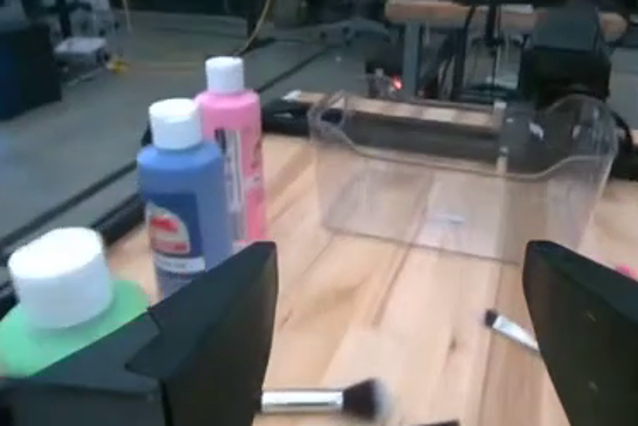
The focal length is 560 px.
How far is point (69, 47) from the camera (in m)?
3.728
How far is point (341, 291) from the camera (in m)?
0.425
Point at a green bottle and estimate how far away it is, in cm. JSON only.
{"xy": [76, 303], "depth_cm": 17.5}
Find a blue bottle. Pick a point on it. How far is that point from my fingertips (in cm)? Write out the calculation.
Where the fingertips would meet: pixel (411, 266), depth ≈ 11.0 cm
Blue bottle: pixel (182, 182), depth ≈ 30.8 cm
Ahead = object depth - fingertip depth = 30.8 - 11.0 = 19.8 cm
Right of the fingertips ≈ -10.9 cm
Down from the fingertips ≈ -1.2 cm
Distance = sqrt(ahead^2 + right^2 + down^2) = sqrt(19.8^2 + (-10.9)^2 + (-1.2)^2) = 22.6 cm
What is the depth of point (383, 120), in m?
0.706
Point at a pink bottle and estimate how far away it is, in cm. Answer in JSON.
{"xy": [228, 103], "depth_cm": 40.5}
